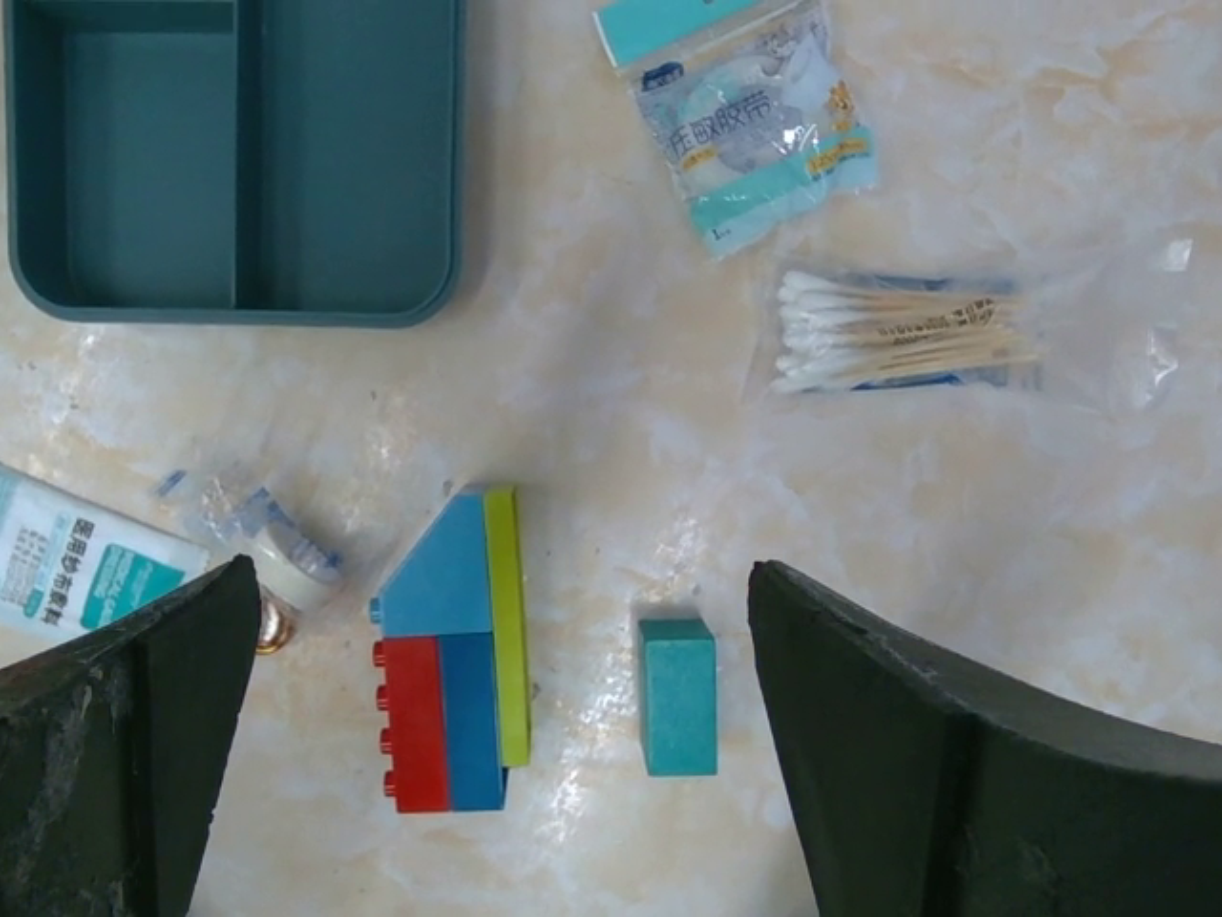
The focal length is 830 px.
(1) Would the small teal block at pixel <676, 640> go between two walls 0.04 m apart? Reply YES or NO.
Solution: YES.
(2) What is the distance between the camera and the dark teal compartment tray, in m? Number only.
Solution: 0.286
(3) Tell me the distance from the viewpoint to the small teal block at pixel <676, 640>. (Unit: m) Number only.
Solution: 0.289
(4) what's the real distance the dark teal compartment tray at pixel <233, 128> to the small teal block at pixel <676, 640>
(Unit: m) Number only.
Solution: 0.236
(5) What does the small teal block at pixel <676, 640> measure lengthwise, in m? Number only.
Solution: 0.055
